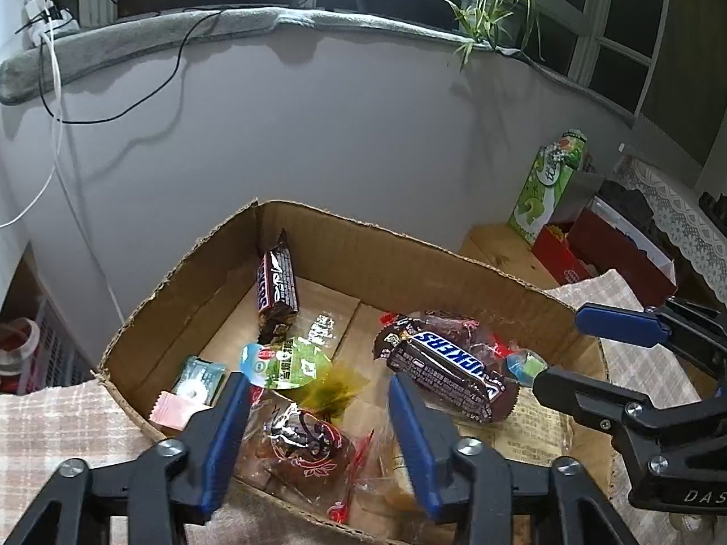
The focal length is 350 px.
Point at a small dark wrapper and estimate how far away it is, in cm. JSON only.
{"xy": [277, 294], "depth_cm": 21.0}
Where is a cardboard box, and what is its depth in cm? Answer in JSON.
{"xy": [369, 269], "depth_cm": 24.3}
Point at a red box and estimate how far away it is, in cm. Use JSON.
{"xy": [553, 253], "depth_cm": 70.1}
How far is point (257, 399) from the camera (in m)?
0.17
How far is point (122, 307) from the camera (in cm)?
64.8
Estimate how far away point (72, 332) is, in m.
0.65
